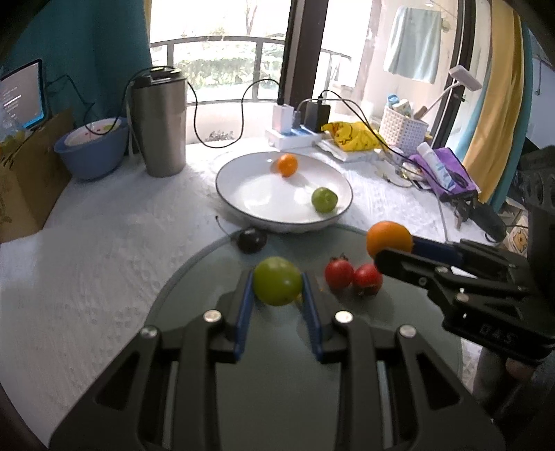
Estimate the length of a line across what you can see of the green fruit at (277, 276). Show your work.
Physical span ≈ 2.9 cm
Opposite edges: (277, 256), (277, 306)
Span in the image = 306 − 256 = 50 px
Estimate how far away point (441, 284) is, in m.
0.084
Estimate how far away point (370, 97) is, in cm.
177.9
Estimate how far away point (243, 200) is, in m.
0.265
